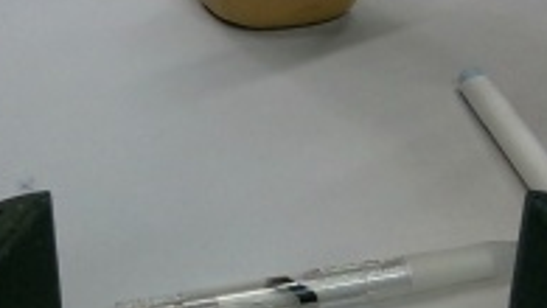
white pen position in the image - 517,135
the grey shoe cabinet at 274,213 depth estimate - grey shoe cabinet not visible
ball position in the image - can't see any ball
